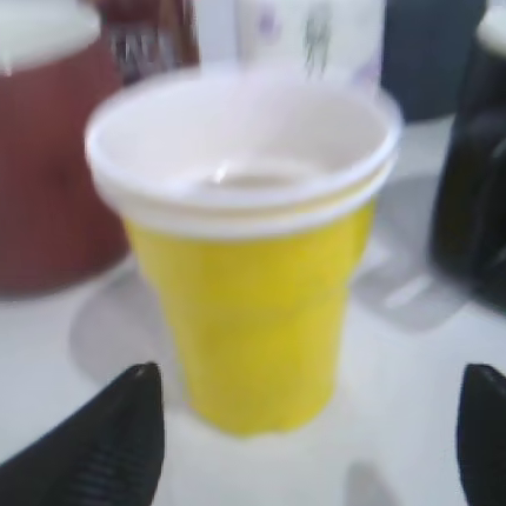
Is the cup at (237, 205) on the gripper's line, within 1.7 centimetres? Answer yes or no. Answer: No.
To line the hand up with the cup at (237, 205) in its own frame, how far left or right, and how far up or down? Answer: 1.5 centimetres left / 3.8 centimetres up.
